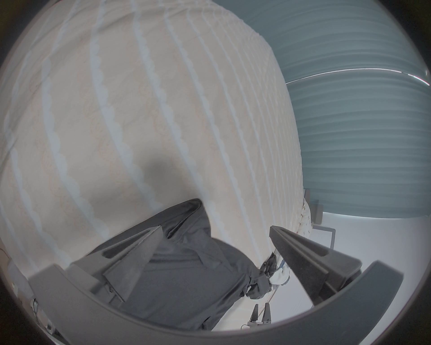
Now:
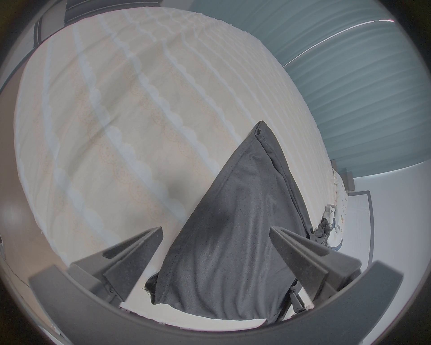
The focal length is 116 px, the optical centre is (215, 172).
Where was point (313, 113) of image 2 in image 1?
[302, 139]
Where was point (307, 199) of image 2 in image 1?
[251, 242]
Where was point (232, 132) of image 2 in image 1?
[124, 163]
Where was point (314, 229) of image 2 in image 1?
[256, 268]
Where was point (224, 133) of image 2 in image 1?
[109, 165]
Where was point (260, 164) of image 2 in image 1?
[160, 213]
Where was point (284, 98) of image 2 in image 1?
[267, 116]
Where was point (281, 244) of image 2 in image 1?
on the gripper
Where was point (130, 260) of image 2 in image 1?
on the gripper
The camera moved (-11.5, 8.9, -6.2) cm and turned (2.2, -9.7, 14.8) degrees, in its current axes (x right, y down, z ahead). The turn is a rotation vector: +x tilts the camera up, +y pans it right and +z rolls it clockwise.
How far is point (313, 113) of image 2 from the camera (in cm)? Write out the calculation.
Same point in image 1: (302, 139)
Lens distortion: too large to triangulate
Depth by eye ≈ 101.3 cm
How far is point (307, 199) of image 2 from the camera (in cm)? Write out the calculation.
Same point in image 1: (251, 242)
Lens distortion: too large to triangulate
Depth by eye ≈ 34.7 cm
